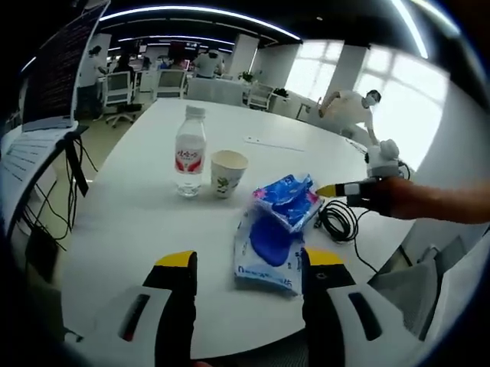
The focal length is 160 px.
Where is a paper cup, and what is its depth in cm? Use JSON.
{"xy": [228, 172], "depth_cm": 28.8}
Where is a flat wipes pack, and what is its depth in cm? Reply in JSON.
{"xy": [265, 252], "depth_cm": 24.2}
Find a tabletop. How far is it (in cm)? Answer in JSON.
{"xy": [115, 222], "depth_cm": 20.3}
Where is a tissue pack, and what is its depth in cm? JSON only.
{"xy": [289, 200], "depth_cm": 28.4}
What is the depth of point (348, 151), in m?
1.054
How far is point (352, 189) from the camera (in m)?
0.256
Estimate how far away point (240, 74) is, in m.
3.062
